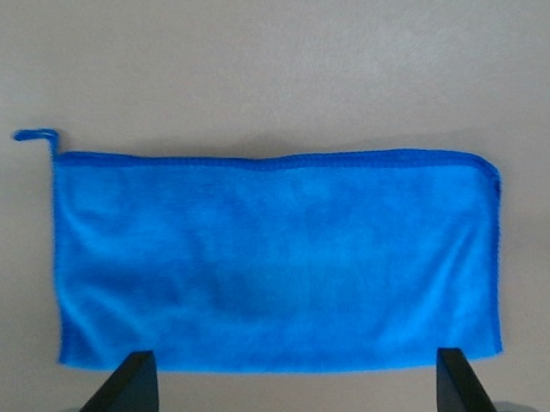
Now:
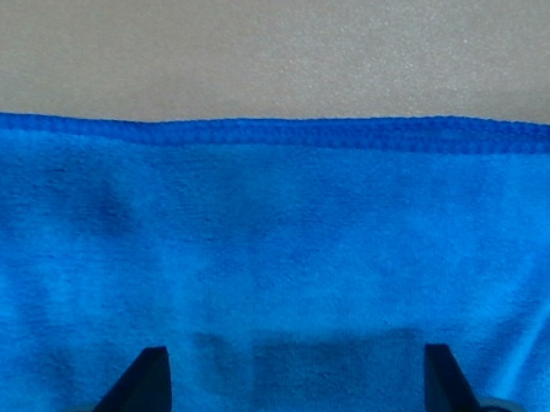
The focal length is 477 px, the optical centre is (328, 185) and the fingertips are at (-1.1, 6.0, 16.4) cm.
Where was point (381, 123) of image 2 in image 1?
[369, 154]
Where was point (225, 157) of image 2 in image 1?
[293, 175]
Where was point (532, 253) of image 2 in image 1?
[449, 215]
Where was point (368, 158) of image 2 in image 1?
[364, 171]
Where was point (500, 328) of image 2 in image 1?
[434, 254]
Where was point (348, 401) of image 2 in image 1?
[358, 295]
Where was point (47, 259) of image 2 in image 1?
[204, 229]
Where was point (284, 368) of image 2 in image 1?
[325, 279]
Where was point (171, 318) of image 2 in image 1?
[267, 256]
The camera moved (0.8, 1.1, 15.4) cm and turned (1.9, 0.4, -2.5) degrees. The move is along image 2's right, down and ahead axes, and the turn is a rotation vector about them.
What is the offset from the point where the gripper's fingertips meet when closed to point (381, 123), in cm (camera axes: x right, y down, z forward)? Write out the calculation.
Match in image 1: (369, 154)
Lens distortion: small
Corrected for the turn = (369, 154) rotated by (-1.9, -0.4, 2.5) degrees = (367, 172)
Disparity in y = 172 - 123 = 49 px
Pixels from centre = 172 - 185 = -13 px
Depth = (focal length * move down - pixels from centre * move ahead) / disparity = (477 * 1.1 - (-13) * 15.4) / 49 = (524.7 - (-200.2)) / 49 = 724.9 / 49 = 14.8 cm
Right of the camera = (x - centre x) * depth / focal length = (381 - 328) * 14.8 / 477 = 1.6 cm
Down from the camera = (y - centre y) * depth / focal length = (123 - 185) * 14.8 / 477 = -1.9 cm
From the fingertips = (right, down, depth) - fingertips = (1.6, -1.9, 14.8) - (-1.1, 6.0, 16.4) = (2.7, -7.9, -1.6) cm
Between the fingers? no
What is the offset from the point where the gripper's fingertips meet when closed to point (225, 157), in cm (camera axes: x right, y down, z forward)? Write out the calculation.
Match in image 1: (293, 175)
Lens distortion: small
Corrected for the turn = (293, 175) rotated by (-1.9, -0.4, 2.5) degrees = (290, 189)
Disparity in x = 290 - 225 = 65 px
Pixels from centre = 290 - 328 = -38 px
Depth = (focal length * move right - pixels from centre * move ahead) / disparity = (477 * 0.8 - (-38) * 15.4) / 65 = (381.6 - (-585.2)) / 65 = 966.8 / 65 = 14.9 cm
Right of the camera = (x - centre x) * depth / focal length = (225 - 328) * 14.9 / 477 = -3.2 cm
Down from the camera = (y - centre y) * depth / focal length = (157 - 185) * 14.9 / 477 = -0.9 cm
From the fingertips = (right, down, depth) - fingertips = (-3.2, -0.9, 14.9) - (-1.1, 6.0, 16.4) = (-2.1, -6.9, -1.5) cm
Between the fingers? no
